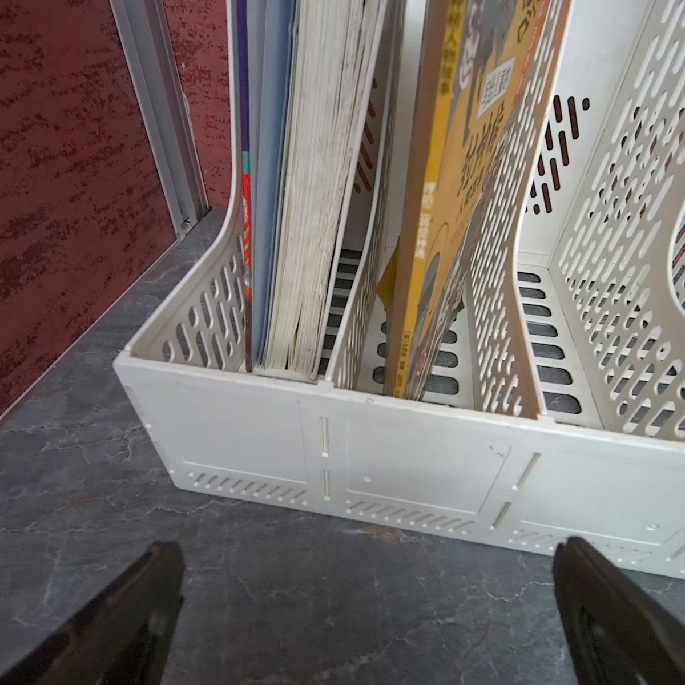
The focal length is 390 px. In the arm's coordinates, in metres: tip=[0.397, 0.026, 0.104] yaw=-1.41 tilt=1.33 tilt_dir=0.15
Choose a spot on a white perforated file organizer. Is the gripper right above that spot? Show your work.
White perforated file organizer: at (511, 472)
Where the gripper would land: (354, 658)
Error right in the picture ~ 0.060 m
Error up in the picture ~ 0.045 m
Picture right, in the arm's axes = (cos(yaw), sin(yaw)) = (cos(-1.41), sin(-1.41)) = (0.160, -0.987)
Picture up, in the arm's axes = (-sin(yaw), cos(yaw)) = (0.987, 0.160)
Move = error right * picture right + error up * picture up = 0.060 * (0.160, -0.987) + 0.045 * (0.987, 0.160) = (0.054, -0.052) m
New position = tip + move = (0.397, 0.026) + (0.054, -0.052) = (0.451, -0.026) m
Length of the move = sqrt(0.054**2 + (-0.052)**2) = 0.075 m
Lined up (within 0.02 m)? 0.075 >= 0.02, so no
